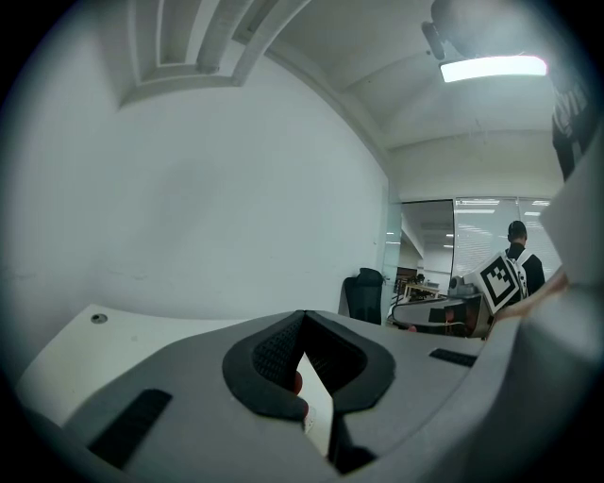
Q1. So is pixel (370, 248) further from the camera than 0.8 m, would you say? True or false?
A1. true

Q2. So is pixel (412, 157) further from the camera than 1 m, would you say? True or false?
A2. true

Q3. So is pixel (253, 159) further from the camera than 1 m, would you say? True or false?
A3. false

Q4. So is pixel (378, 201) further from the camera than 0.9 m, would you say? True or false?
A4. true

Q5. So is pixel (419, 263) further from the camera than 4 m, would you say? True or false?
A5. true

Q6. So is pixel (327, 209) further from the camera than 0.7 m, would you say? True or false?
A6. true

